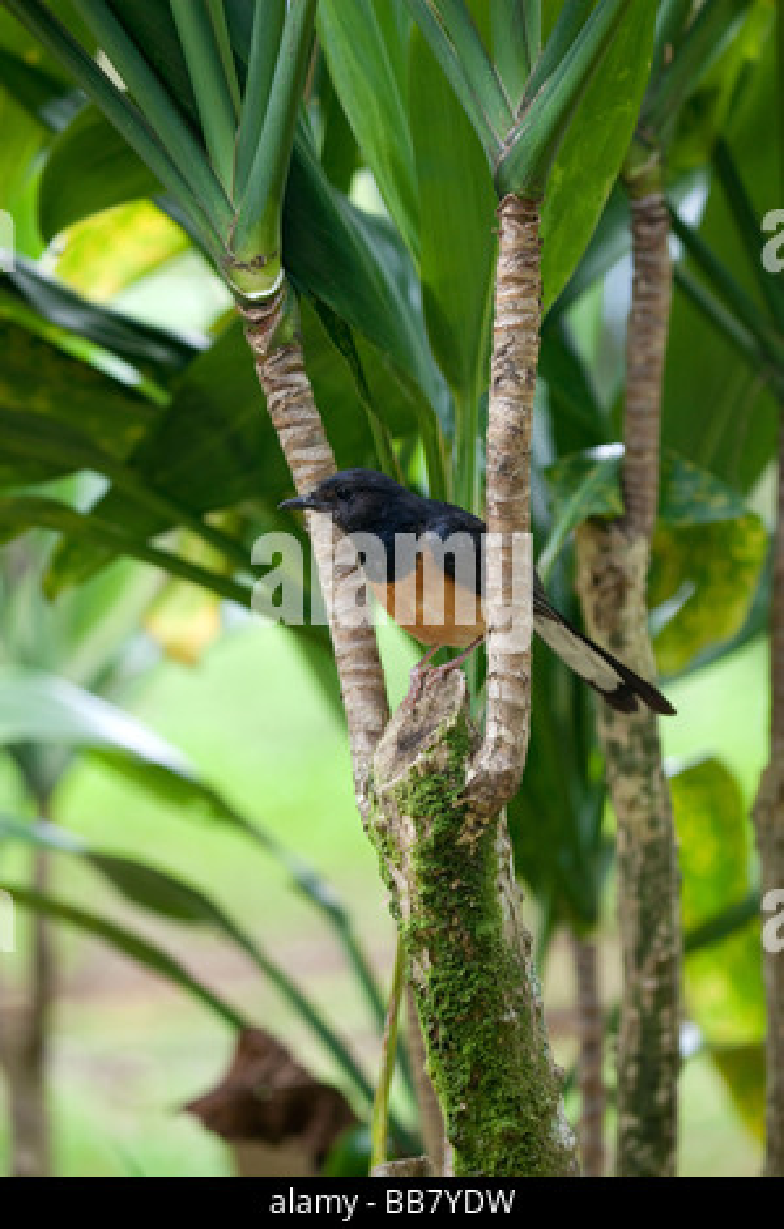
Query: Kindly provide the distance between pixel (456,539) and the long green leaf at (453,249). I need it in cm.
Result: 16.4 cm.
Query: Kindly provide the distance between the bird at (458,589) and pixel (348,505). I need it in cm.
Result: 7.5 cm.
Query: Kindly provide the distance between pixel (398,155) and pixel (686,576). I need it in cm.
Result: 45.8 cm.
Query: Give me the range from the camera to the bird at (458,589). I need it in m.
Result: 1.156 m.
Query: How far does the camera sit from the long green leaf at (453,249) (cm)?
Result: 117.0 cm.
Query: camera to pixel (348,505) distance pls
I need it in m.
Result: 1.152 m.
